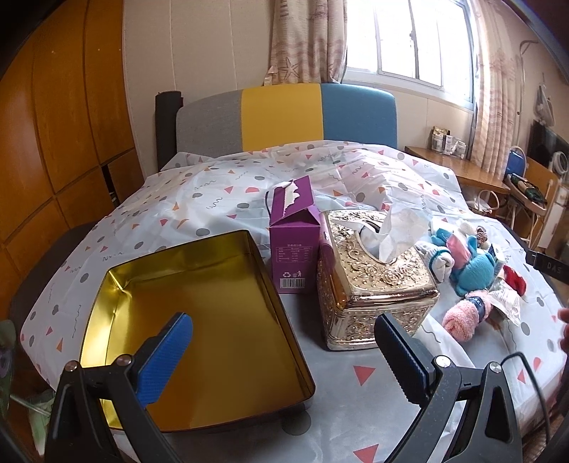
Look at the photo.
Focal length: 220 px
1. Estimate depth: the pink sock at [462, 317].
0.207 m
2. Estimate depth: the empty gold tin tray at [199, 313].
0.288 m
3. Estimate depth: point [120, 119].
0.962 m
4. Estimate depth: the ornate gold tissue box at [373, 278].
0.195 m
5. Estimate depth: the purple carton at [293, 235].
0.252 m
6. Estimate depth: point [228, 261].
0.372 m
